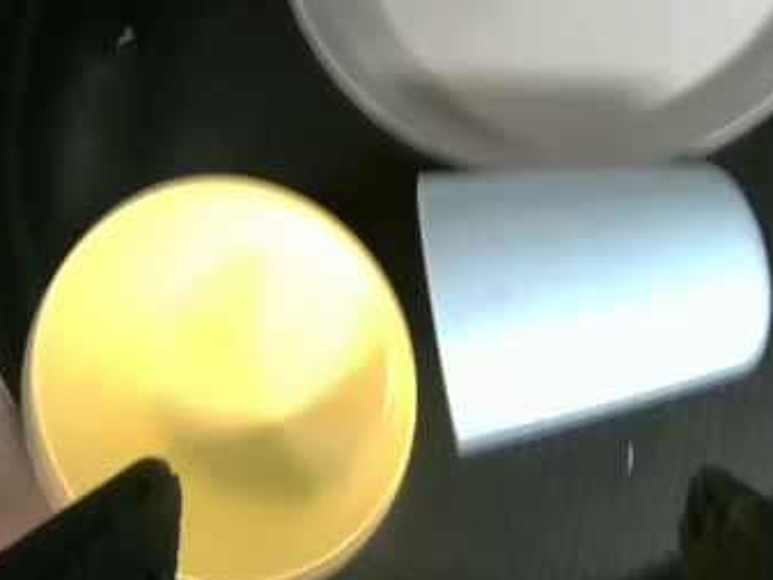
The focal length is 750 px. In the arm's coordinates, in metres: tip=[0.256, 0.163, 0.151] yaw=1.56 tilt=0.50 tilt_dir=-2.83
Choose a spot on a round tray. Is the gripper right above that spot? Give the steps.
Round tray: at (138, 79)
Going straight down, the gripper lands at: (485, 388)
Error right in the image ~ -0.134 m
Error up in the image ~ 0.097 m
Image right, in the arm's axes = (cos(yaw), sin(yaw)) = (cos(1.56), sin(1.56)) = (0.011, 1.000)
Image up, in the arm's axes = (-sin(yaw), cos(yaw)) = (-1.000, 0.011)
Move = error right * image right + error up * image up = -0.134 * (0.011, 1.000) + 0.097 * (-1.000, 0.011) = (-0.098, -0.133) m
Target = tip + move = (0.256, 0.163) + (-0.098, -0.133) = (0.158, 0.030) m
Length of the move = sqrt((-0.098)**2 + (-0.133)**2) = 0.165 m
Lined up (within 0.02 m)? 0.165 >= 0.02, so no
